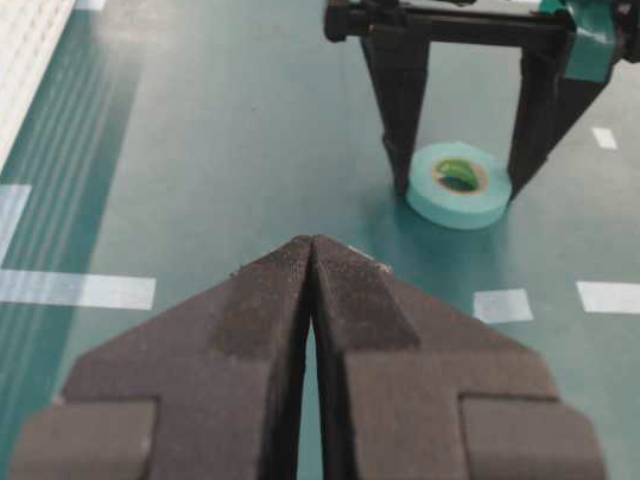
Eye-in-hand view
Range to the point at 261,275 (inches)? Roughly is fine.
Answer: 5 in.
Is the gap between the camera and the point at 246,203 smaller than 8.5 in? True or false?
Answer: False.
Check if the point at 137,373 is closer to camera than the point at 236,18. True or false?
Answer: True.
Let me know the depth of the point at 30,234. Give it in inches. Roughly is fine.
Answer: 14 in.
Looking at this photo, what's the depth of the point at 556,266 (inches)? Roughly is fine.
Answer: 14 in.
